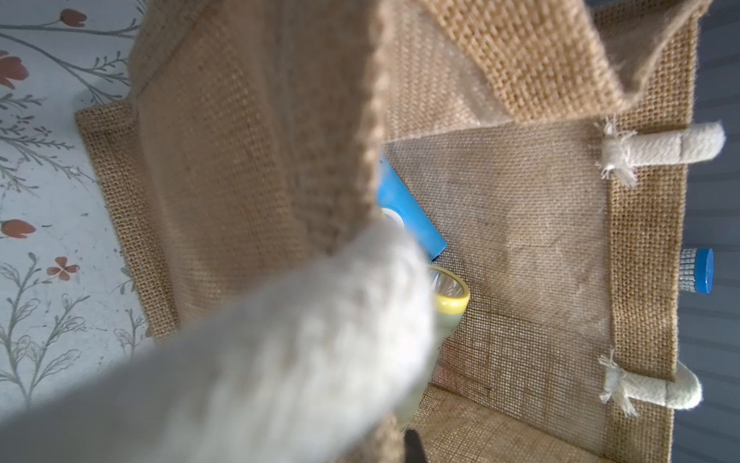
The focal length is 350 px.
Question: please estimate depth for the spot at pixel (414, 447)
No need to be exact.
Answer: 0.08m

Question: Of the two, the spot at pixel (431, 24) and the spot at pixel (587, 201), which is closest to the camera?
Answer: The spot at pixel (431, 24)

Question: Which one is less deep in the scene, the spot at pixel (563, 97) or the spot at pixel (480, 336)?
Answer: The spot at pixel (563, 97)

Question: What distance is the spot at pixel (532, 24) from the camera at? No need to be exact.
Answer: 0.06m

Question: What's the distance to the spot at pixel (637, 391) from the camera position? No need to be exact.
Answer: 0.18m

